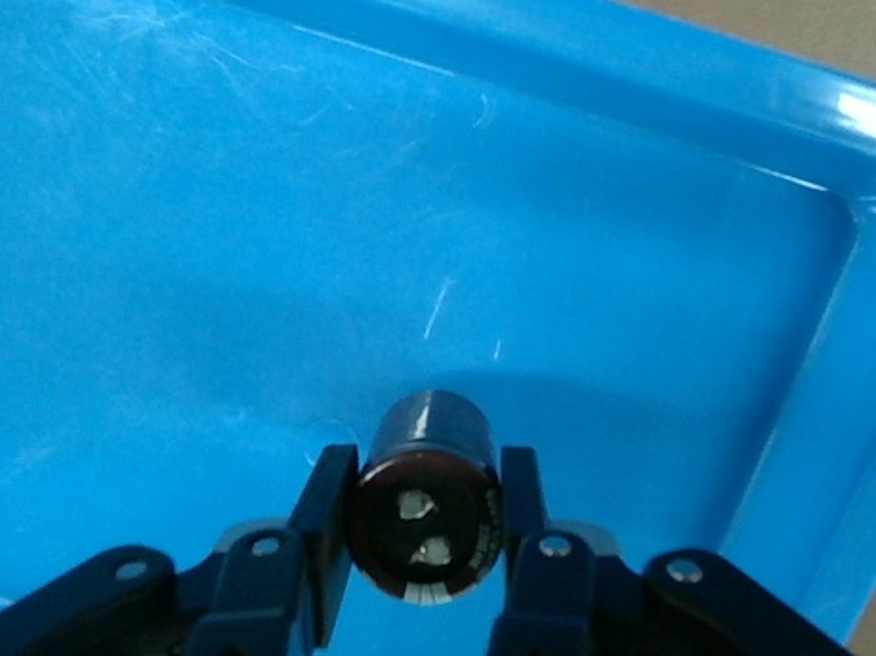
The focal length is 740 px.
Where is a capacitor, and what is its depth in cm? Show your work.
Location: (426, 496)
Endpoints: (354, 497), (499, 497)
Size in pixels = 499 - 354 = 145 px
Actual size ~ 2.8 cm
Distance = focal length * actual size / size in pixels = 740 * 2.8 / 145 = 14.3 cm
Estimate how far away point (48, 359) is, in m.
0.21
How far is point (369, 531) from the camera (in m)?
0.14
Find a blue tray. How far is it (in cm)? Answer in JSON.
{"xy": [231, 170], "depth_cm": 19.4}
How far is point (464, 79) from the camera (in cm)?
18.4
